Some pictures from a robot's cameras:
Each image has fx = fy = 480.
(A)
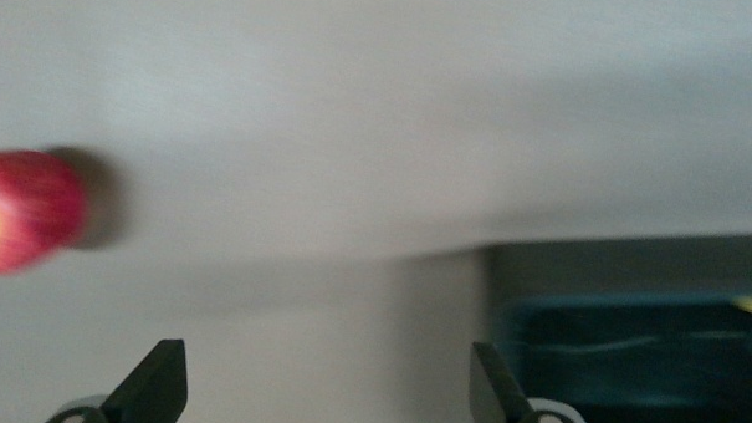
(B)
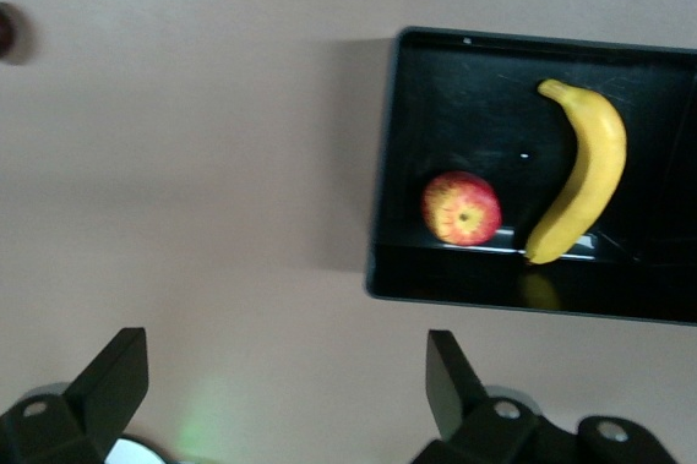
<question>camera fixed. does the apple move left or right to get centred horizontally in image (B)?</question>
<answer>left</answer>
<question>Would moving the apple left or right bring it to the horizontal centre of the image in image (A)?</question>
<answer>right</answer>
